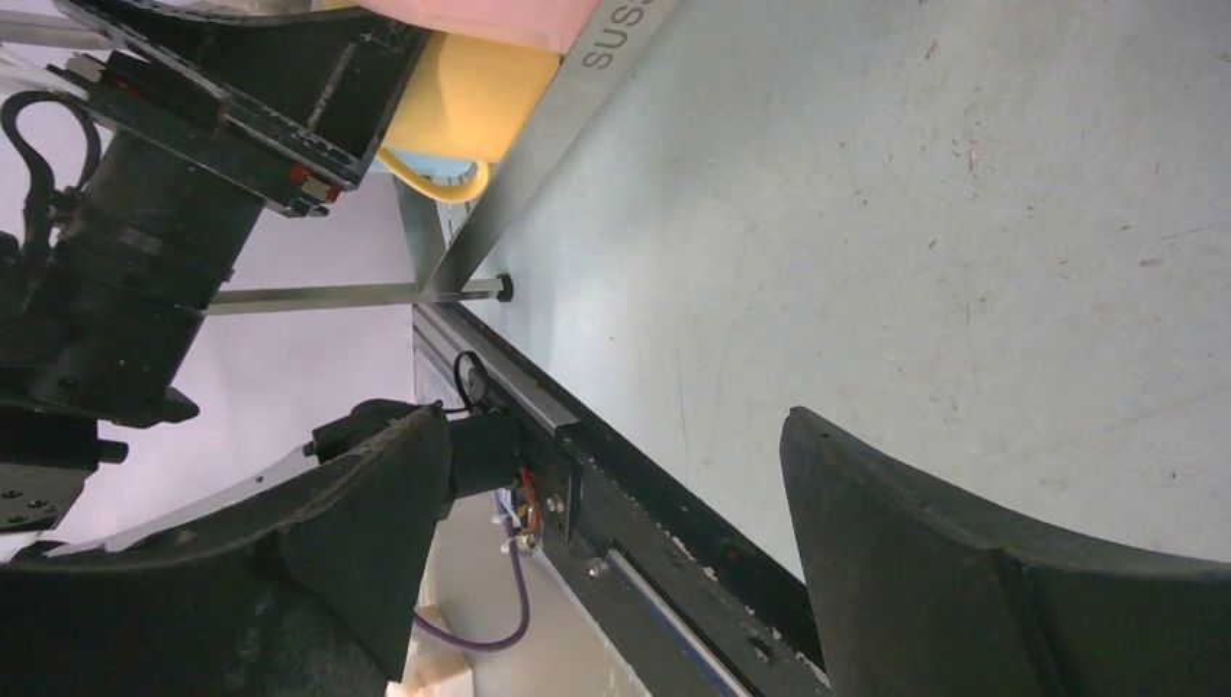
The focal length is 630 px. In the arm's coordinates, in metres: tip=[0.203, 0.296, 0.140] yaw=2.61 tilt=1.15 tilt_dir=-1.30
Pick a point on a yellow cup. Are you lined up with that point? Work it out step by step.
Yellow cup: at (481, 80)
Spot straight below the gripper: (933, 357)
Offset right in the image ~ -0.165 m
Offset up in the image ~ 0.107 m
Image right, in the arm's axes = (cos(yaw), sin(yaw)) = (cos(2.61), sin(2.61)) = (-0.862, 0.507)
Image up, in the arm's axes = (-sin(yaw), cos(yaw)) = (-0.507, -0.862)
Move = offset right * image right + offset up * image up = -0.165 * (-0.862, 0.507) + 0.107 * (-0.507, -0.862) = (0.088, -0.176) m
Target = tip + move = (0.203, 0.296) + (0.088, -0.176) = (0.291, 0.120) m
Length of the move = sqrt(0.088**2 + (-0.176)**2) = 0.197 m
Lined up (within 0.02 m)? 0.197 >= 0.02, so no
